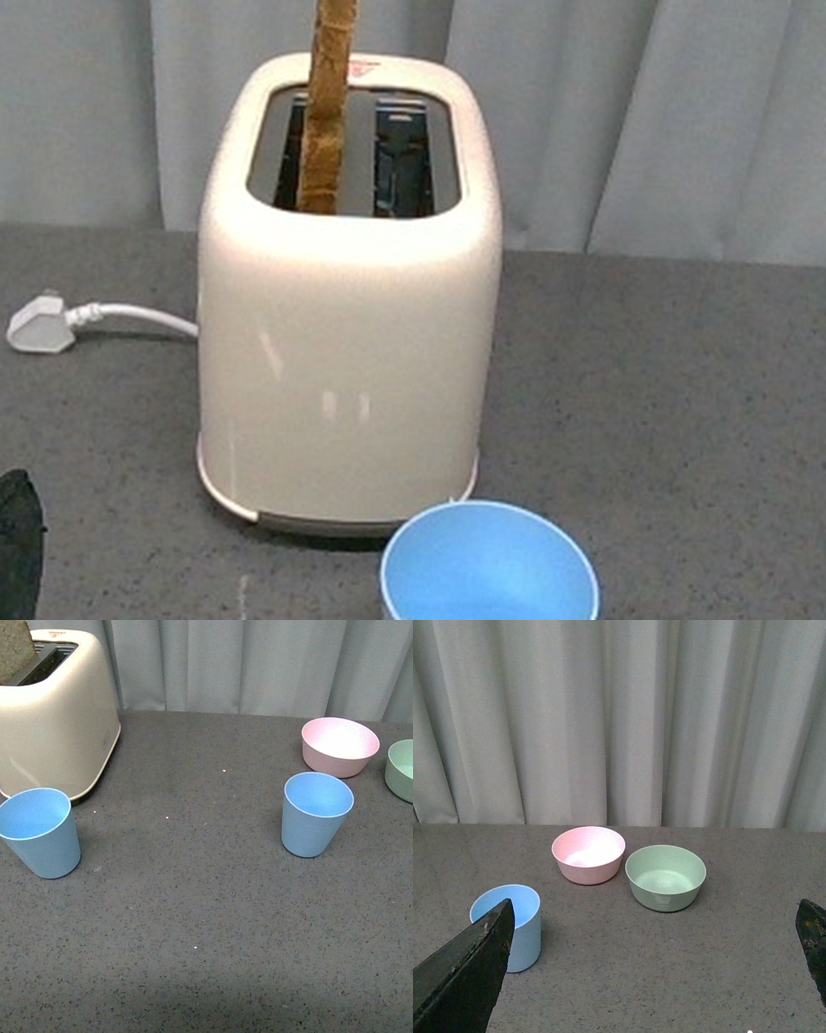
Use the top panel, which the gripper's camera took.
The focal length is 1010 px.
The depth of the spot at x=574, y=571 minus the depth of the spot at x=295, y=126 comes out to -0.111 metres.
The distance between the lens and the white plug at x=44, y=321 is 0.569 metres.
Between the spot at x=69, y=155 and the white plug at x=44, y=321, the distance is 0.167 metres.
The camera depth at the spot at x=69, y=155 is 0.687 metres.
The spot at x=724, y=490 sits 0.528 metres from the camera.
